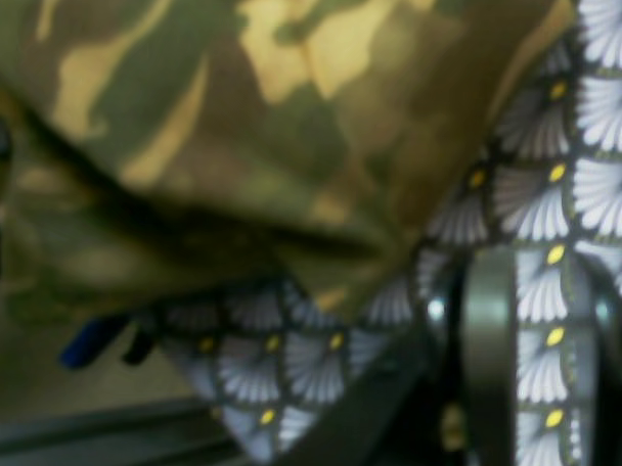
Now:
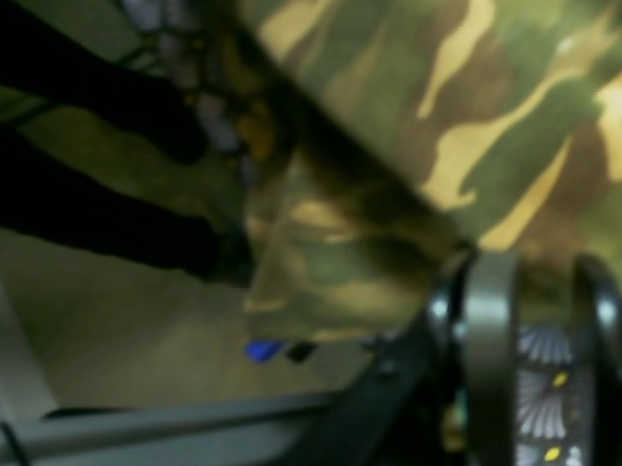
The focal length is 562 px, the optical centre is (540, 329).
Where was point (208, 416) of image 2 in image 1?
[48, 431]
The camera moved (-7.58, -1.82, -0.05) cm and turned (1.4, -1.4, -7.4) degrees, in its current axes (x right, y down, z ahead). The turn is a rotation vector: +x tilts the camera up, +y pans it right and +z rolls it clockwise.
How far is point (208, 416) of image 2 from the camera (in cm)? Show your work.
In image 1: (48, 431)
Lens distortion: small
With the camera's turn undone = (48, 431) rotated by (-1.4, 1.4, 7.4) degrees = (61, 381)
Disparity in x = 61 - 208 = -147 px
Pixels from centre = 61 - 540 = -479 px
Depth = (focal length · move right - pixels from centre · move ahead) / disparity = (562 · (-7.58) - (-479) · (-0.05)) / (-147) = (-4259.96 - 23.95) / (-147) = -4283.91 / (-147) = 29.1 cm
